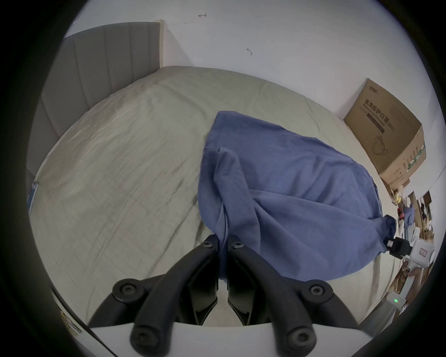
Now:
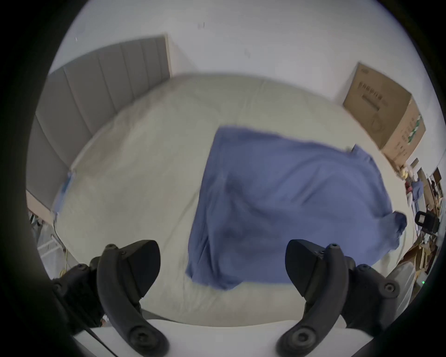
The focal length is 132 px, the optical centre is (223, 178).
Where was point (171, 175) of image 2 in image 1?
[123, 227]
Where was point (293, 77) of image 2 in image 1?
[298, 82]
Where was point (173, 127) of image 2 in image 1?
[137, 138]
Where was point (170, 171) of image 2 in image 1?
[122, 220]
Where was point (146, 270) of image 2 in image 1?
on the gripper
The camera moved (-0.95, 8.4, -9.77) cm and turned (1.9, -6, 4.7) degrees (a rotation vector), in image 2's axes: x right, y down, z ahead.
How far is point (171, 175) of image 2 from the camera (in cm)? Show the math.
In image 1: (123, 227)
Lens distortion: too large to triangulate
Depth ~ 23.9 cm
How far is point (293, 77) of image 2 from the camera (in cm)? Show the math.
In image 1: (298, 82)
Lens distortion: too large to triangulate
Depth ~ 71.0 cm
